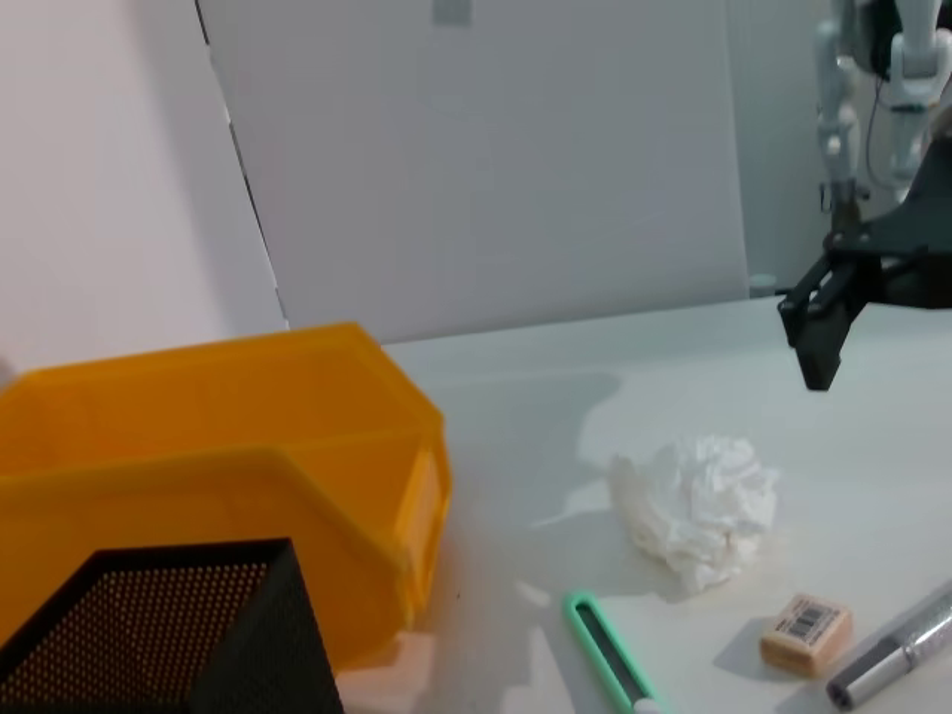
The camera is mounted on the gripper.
### Looking at the picture, what's the actual width of the paper ball?
Options: 6.9 centimeters | 25.1 centimeters | 13.2 centimeters | 47.9 centimeters
6.9 centimeters

### Which is at a greater distance from the camera, the paper ball or the pen holder?
Options: the pen holder | the paper ball
the paper ball

